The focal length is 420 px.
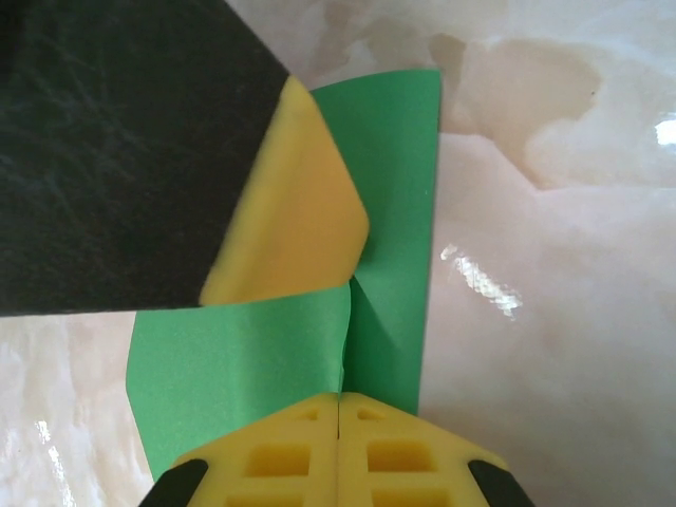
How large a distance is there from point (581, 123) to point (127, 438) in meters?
0.150

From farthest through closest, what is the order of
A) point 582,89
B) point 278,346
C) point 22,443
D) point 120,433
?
point 22,443, point 120,433, point 278,346, point 582,89

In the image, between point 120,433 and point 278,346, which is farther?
point 120,433

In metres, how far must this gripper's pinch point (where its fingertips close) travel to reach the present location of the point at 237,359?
0.036

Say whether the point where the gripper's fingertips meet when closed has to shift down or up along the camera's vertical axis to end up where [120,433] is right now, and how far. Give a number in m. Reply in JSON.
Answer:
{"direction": "down", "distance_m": 0.021}

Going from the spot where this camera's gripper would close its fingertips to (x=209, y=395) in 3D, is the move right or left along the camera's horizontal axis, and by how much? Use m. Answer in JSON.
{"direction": "left", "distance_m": 0.037}

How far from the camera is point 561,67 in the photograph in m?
0.086

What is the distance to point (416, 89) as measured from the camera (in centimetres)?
9.9

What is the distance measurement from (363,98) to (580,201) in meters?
0.056

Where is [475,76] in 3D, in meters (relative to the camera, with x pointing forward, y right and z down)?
(0.094, 0.031, -0.041)

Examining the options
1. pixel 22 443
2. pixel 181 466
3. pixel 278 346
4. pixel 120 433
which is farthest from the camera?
pixel 22 443

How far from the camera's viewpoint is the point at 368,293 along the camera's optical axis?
9.8 centimetres

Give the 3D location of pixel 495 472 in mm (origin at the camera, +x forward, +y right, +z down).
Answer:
(60, 23, 31)

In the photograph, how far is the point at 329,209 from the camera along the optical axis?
0.067m

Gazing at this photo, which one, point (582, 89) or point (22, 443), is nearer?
point (582, 89)

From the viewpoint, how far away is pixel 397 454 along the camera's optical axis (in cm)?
7.1

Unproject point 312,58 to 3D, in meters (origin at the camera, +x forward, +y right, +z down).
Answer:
(0.117, -0.007, -0.056)

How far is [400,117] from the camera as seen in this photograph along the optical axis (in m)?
0.100

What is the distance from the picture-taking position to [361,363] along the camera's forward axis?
0.316 feet

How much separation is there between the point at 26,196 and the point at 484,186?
0.080 metres

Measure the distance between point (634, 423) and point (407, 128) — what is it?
0.244 ft

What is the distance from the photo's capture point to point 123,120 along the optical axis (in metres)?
0.044

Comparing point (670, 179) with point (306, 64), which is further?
point (306, 64)

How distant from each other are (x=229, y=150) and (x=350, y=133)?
6.3 cm

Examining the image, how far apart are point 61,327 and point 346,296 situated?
120 millimetres

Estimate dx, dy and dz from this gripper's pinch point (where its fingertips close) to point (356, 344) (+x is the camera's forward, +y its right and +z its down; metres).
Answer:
(0.004, 0.004, -0.015)

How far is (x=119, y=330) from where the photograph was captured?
13.9cm
